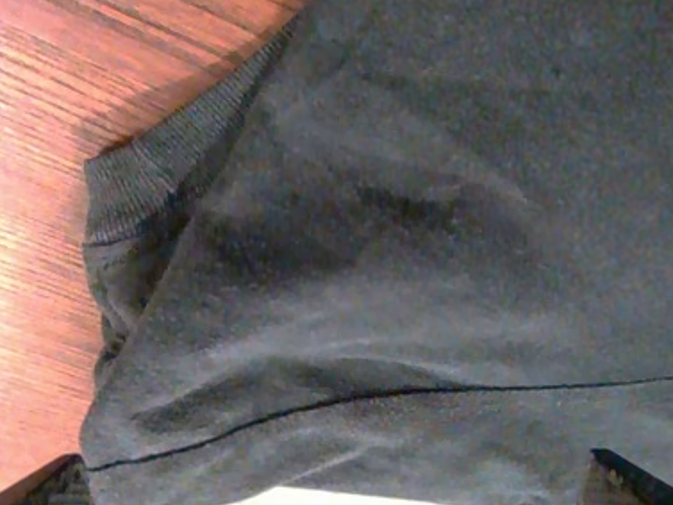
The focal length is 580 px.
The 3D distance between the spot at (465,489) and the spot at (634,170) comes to 121 mm.
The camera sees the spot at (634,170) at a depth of 148 mm.
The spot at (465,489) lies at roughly 201 mm from the camera.
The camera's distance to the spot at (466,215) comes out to 150 mm.
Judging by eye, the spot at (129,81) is 138 mm from the camera.
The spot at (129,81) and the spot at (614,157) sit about 120 mm from each other.
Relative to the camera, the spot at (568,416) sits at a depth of 184 mm.
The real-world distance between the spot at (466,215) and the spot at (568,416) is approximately 83 mm.
